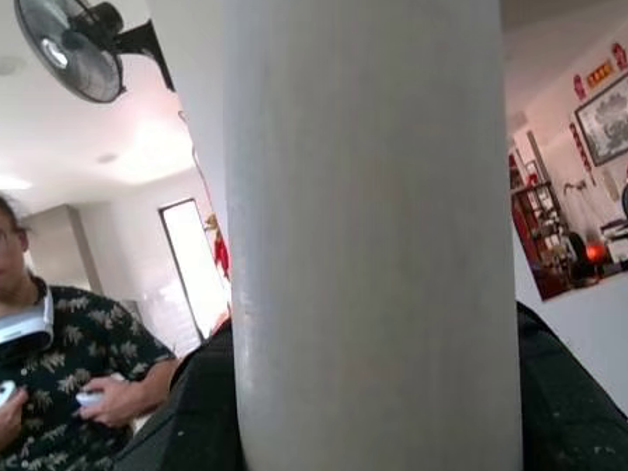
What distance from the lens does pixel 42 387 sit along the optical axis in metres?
1.15

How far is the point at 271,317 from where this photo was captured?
2.43 inches

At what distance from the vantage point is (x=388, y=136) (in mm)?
58

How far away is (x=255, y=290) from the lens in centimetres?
6.4

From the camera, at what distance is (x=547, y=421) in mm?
64

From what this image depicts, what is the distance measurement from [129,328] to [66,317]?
0.14 metres

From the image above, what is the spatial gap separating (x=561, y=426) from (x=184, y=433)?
0.140 ft

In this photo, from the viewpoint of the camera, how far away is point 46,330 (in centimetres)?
113.5

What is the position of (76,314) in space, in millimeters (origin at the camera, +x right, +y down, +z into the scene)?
(-515, 173, 1209)

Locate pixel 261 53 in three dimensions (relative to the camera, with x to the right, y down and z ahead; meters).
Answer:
(-0.006, -0.020, 0.063)

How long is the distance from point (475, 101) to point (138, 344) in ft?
4.19

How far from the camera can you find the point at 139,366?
1.21 meters

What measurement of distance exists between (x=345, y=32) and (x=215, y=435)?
4.6 cm

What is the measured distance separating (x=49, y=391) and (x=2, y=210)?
1.272 ft

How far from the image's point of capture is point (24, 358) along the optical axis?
1.15 meters

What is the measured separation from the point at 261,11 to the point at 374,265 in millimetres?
31

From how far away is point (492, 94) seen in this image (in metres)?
0.06

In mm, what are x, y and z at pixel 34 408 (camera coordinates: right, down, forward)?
(-577, 358, 1139)
